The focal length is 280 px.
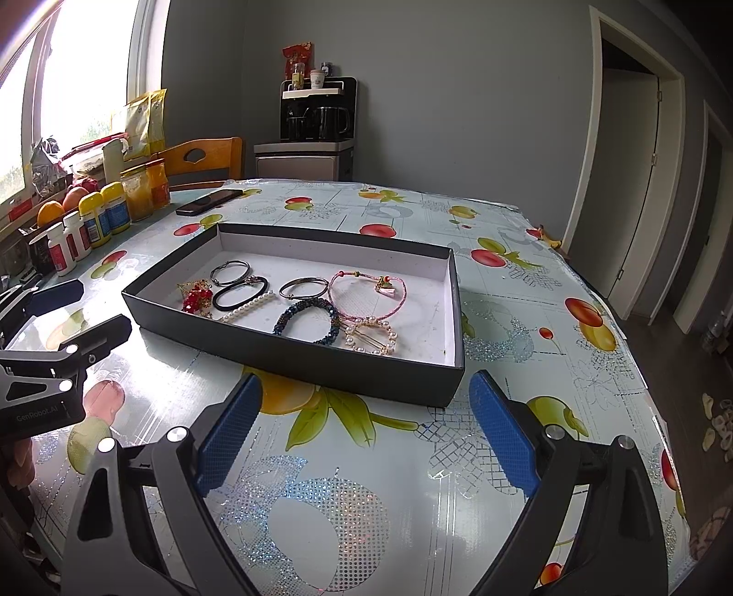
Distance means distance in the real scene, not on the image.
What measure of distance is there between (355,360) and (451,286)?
124mm

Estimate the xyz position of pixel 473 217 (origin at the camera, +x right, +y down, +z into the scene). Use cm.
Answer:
(22.0, -16.6, 51.6)

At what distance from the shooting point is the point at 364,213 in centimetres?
47.7

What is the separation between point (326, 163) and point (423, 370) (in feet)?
3.647

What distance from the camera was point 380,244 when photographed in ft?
0.979

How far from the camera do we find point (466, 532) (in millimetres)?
105

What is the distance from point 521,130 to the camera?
1088 millimetres

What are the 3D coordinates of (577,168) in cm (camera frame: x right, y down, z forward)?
(118.8, -73.4, 110.2)

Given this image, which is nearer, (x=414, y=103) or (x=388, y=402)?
(x=388, y=402)

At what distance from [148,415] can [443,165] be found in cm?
149.8

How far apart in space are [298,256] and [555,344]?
0.298 metres

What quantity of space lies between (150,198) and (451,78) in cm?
137.2

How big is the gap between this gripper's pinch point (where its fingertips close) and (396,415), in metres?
0.059

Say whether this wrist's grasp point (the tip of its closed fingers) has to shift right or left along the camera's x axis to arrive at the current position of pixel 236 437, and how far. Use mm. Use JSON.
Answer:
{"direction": "left", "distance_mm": 45}

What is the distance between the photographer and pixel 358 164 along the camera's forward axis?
1.373 m

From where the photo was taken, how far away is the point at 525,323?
9.87 inches

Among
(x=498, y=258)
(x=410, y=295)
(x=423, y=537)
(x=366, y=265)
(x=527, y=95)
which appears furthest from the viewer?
(x=527, y=95)

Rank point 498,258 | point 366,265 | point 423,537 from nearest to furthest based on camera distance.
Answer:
point 423,537 < point 366,265 < point 498,258

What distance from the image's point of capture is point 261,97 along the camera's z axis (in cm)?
119.8

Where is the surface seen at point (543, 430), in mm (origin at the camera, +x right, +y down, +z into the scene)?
(55, 40, 67)

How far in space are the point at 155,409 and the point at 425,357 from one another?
8.24 inches

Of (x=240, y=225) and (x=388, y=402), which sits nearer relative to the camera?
(x=388, y=402)

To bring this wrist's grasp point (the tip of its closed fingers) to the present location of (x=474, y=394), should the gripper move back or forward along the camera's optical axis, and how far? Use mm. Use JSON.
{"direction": "back", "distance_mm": 22}

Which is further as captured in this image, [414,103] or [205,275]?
[414,103]

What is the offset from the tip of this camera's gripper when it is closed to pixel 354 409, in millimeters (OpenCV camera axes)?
(-7, 33, 44)

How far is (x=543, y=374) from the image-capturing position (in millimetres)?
196

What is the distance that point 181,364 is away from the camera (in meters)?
0.188
